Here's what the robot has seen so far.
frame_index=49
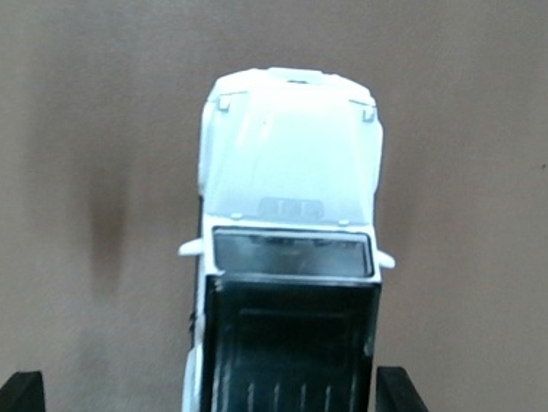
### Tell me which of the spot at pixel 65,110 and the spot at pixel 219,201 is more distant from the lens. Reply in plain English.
In terms of distance to the camera, between the spot at pixel 65,110 and the spot at pixel 219,201 the larger belongs to the spot at pixel 65,110.

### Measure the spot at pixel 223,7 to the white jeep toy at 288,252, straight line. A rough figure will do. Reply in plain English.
The distance of the spot at pixel 223,7 from the white jeep toy at 288,252 is about 3 inches.

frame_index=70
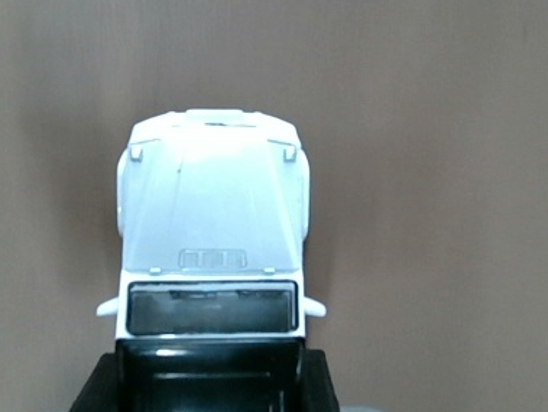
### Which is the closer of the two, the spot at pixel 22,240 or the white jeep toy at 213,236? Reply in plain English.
Looking at the spot at pixel 22,240 and the white jeep toy at 213,236, what sits nearer the lens is the white jeep toy at 213,236.

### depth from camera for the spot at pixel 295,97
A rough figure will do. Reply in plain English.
Along the camera's viewing axis, the spot at pixel 295,97 is 7 inches out.

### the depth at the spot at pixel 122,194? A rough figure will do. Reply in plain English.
From the viewpoint of this photo, the spot at pixel 122,194 is 5 inches away.

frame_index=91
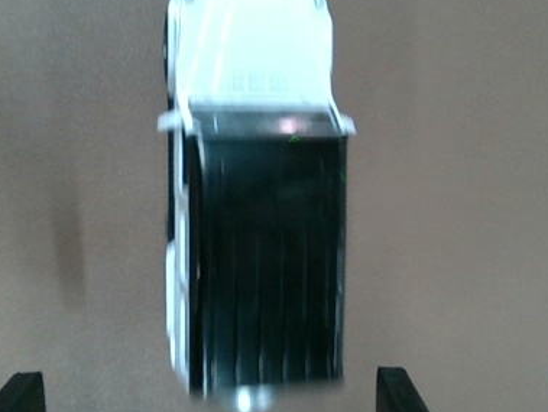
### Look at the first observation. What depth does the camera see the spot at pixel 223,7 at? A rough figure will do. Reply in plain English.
The camera depth at the spot at pixel 223,7 is 7 inches.

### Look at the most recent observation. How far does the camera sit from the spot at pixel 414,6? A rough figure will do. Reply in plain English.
The distance from the camera to the spot at pixel 414,6 is 8 inches.

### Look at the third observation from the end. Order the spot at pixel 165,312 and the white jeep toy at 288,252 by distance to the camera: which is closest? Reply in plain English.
Looking at the spot at pixel 165,312 and the white jeep toy at 288,252, what sits nearer the lens is the white jeep toy at 288,252.

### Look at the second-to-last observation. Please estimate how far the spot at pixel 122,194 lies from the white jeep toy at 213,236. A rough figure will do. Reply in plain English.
The white jeep toy at 213,236 lies at a distance from the spot at pixel 122,194 of about 1 inch.

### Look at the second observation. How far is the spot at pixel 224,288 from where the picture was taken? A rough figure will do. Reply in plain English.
Measured from the camera, the spot at pixel 224,288 is 5 inches away.

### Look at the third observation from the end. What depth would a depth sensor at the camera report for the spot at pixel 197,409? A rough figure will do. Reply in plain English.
Along the camera's viewing axis, the spot at pixel 197,409 is 6 inches out.

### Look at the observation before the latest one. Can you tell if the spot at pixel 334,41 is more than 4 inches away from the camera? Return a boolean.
true

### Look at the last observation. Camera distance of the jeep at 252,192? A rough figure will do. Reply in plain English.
Seen from the camera, the jeep at 252,192 lies at a depth of 5 inches.

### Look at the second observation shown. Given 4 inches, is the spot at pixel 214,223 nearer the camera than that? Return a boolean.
false

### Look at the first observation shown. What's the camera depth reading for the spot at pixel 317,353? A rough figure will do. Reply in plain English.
In camera coordinates, the spot at pixel 317,353 has a depth of 5 inches.

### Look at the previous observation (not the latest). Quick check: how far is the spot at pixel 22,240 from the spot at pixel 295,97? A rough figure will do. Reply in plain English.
The spot at pixel 22,240 and the spot at pixel 295,97 are 4 inches apart.

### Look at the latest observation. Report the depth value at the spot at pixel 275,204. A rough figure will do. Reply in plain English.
From the lens, the spot at pixel 275,204 is about 5 inches away.

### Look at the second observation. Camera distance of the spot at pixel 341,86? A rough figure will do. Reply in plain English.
In camera coordinates, the spot at pixel 341,86 has a depth of 7 inches.

